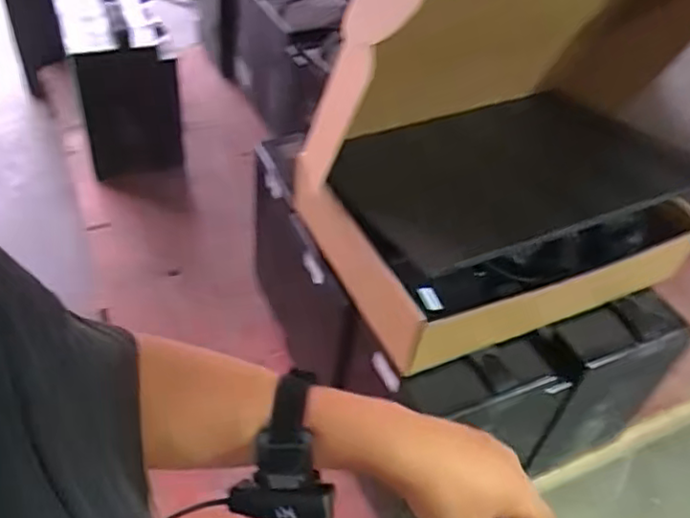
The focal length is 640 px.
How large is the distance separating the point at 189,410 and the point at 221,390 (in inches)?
0.91

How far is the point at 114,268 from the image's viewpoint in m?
0.93

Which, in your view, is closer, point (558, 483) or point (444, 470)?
point (444, 470)

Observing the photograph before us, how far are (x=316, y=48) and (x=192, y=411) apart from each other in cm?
68.1

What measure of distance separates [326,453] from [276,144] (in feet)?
1.57

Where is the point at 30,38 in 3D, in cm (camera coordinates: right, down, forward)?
(-49.4, -34.5, 96.6)

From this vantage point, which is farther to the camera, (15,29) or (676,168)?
(15,29)

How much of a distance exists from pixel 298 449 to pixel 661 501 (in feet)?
2.49

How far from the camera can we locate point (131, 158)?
100.3 cm

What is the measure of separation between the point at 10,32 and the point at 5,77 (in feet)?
0.30

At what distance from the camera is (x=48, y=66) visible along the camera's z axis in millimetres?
1000

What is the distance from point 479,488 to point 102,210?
0.73 meters

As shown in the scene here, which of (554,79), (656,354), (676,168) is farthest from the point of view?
(554,79)

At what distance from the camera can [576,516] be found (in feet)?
2.98

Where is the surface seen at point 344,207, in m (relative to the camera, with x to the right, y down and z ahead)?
(-0.002, -0.050, 0.614)

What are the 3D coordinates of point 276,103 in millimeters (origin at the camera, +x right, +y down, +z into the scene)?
(-118, -263, 1069)

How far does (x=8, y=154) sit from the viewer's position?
1077 millimetres

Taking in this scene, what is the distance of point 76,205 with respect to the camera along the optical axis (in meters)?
0.95

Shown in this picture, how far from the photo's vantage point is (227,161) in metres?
1.10

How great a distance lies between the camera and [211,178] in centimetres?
108.9

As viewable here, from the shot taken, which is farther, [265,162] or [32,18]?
[32,18]

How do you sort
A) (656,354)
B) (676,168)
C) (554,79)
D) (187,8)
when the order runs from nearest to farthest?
(676,168) → (656,354) → (554,79) → (187,8)

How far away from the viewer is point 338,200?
2.001ft
